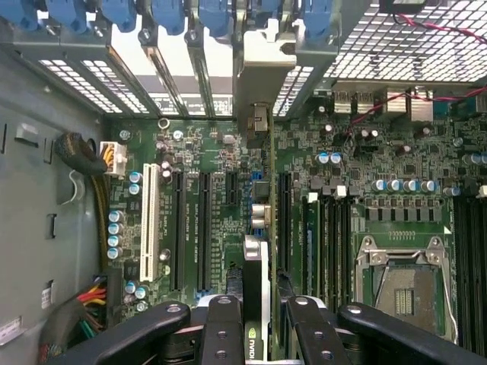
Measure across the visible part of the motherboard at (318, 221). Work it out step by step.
Actual size: about 28.3 cm
Edges: (110, 215), (469, 226)
Size in the image = sqrt((469 - 110)^2 + (226 - 215)^2) = 359 px
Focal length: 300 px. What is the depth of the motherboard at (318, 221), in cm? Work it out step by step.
Distance = focal length * actual size / size in the image = 300 * 28.3 / 359 = 23.6 cm
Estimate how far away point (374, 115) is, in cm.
23.4
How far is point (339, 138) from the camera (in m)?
0.23
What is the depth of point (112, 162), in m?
0.21
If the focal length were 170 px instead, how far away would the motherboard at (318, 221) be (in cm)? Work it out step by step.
Distance = focal length * actual size / size in the image = 170 * 28.3 / 359 = 13.4 cm
